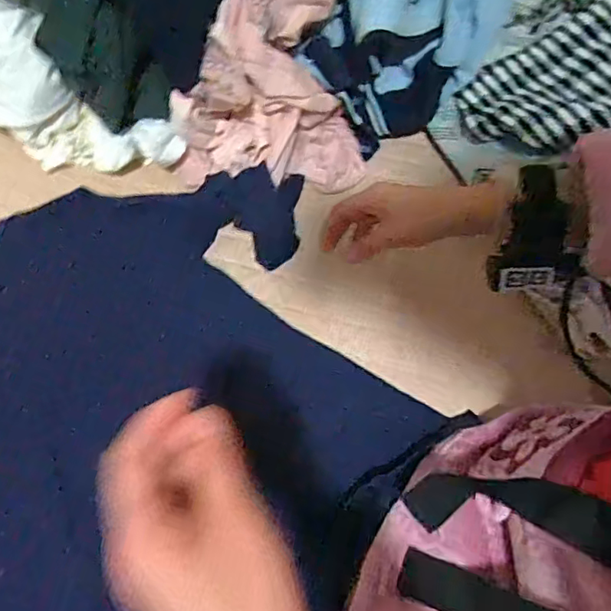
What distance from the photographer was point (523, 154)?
60.9cm

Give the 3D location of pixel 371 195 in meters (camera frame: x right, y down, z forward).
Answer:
(0.054, -0.099, 0.505)

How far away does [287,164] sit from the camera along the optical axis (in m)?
0.613

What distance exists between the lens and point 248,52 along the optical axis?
0.544 metres

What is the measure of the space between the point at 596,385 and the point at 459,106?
0.317 metres

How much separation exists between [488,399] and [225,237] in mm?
298

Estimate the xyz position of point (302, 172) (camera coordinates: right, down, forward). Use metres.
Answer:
(-0.008, -0.150, 0.622)

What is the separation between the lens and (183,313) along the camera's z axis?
1.809ft

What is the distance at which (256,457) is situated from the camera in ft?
1.659

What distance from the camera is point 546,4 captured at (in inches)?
25.60

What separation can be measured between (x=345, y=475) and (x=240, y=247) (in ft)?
0.800

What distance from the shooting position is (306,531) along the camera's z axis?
481 millimetres

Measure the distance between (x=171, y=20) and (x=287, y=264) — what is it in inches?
11.18

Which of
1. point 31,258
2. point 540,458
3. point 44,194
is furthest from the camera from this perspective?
point 44,194

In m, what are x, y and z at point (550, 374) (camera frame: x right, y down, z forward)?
(0.231, 0.063, 0.609)

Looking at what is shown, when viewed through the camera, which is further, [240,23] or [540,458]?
[240,23]

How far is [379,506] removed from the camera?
495mm

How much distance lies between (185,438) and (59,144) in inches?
18.20

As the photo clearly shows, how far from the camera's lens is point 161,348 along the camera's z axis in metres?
0.538

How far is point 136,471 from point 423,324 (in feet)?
1.362

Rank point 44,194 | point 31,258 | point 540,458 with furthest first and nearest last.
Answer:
point 44,194
point 31,258
point 540,458
